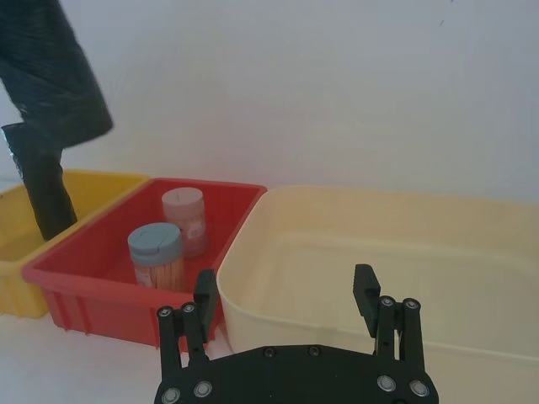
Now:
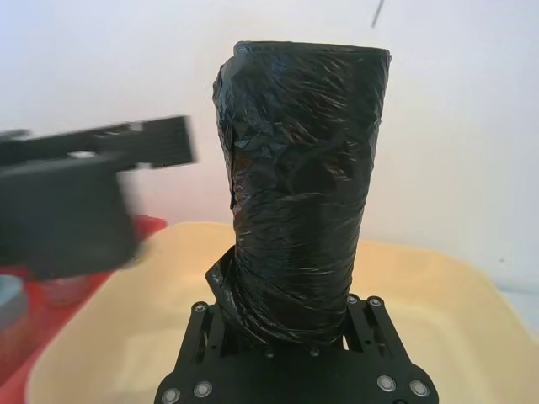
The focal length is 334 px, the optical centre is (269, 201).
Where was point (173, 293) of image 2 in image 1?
[276, 248]
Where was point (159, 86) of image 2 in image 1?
[254, 69]
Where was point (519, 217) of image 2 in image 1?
out of view
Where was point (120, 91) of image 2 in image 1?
[218, 76]
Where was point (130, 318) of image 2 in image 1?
[252, 263]
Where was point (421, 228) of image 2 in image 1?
[497, 186]
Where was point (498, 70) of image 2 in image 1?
out of view
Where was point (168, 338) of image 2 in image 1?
[284, 281]
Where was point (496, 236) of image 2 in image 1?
out of view
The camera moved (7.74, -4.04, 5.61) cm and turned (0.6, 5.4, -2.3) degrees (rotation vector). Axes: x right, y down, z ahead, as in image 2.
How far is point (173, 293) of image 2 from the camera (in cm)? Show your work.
In image 1: (276, 248)
Lens distortion: small
With the camera's turn undone = (276, 248) rotated by (-0.6, -5.4, 2.3) degrees = (242, 251)
Parallax in x = 242 - 173 = 69 px
Pixels from centre = 242 - 269 = -27 px
Depth = (focal length × move right - pixels from centre × move ahead) / parallax = (334 × 7.74 - (-27) × 5.61) / 69 = (2585.16 - (-151.47)) / 69 = 2736.63 / 69 = 39.7 cm
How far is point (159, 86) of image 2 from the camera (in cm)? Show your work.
In image 1: (254, 69)
Lens distortion: small
With the camera's turn undone = (254, 69) rotated by (-0.6, -5.4, 2.3) degrees = (228, 71)
Parallax in x = 228 - 159 = 69 px
Pixels from centre = 228 - 269 = -41 px
Depth = (focal length × move right - pixels from centre × move ahead) / parallax = (334 × 7.74 - (-41) × 5.61) / 69 = (2585.16 - (-230.01)) / 69 = 2815.17 / 69 = 40.8 cm
